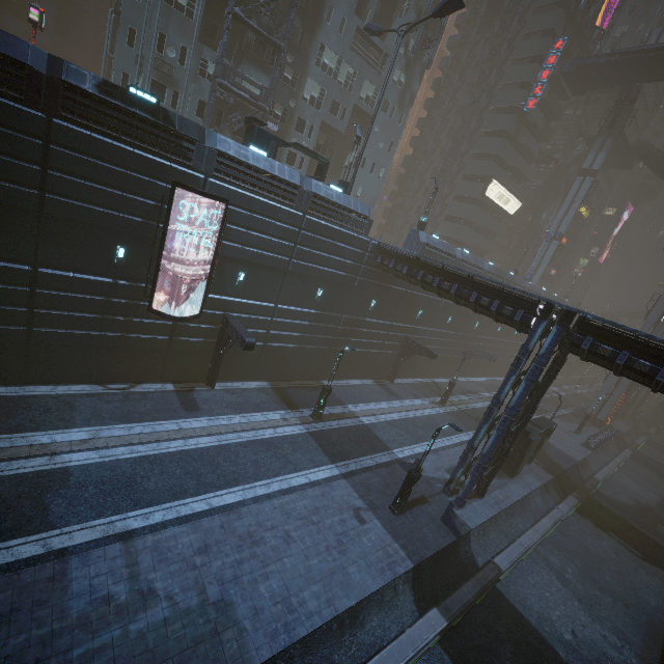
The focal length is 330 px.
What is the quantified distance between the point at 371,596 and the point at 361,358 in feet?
62.2

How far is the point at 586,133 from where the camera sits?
51.7 meters

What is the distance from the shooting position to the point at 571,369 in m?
71.4

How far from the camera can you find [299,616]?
35.3ft

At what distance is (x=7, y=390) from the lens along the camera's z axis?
15.3 m

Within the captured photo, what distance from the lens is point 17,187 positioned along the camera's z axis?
12.9 metres

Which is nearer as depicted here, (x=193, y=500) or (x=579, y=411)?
(x=193, y=500)

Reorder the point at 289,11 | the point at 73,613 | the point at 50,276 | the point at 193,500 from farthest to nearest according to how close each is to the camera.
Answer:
1. the point at 289,11
2. the point at 50,276
3. the point at 193,500
4. the point at 73,613

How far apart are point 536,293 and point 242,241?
142 feet

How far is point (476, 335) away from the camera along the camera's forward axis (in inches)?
1591

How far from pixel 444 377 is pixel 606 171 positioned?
5737 centimetres

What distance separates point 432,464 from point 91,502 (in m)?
18.3

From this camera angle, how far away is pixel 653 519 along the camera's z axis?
90.5 feet

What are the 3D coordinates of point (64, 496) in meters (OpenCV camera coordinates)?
(-9.46, 5.82, 11.75)

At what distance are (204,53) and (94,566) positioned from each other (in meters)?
32.5

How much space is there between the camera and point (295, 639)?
10.1 metres

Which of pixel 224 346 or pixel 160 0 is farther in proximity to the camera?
pixel 160 0

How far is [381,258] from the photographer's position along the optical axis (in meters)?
24.4

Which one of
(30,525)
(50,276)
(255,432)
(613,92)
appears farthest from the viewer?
(613,92)

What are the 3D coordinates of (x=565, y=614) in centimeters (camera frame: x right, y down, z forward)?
(1112, 1343, 1577)

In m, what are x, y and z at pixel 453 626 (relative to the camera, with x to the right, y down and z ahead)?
(4.92, 11.86, 13.39)

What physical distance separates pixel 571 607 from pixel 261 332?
72.3 ft

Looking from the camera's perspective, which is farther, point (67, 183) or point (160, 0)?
point (160, 0)
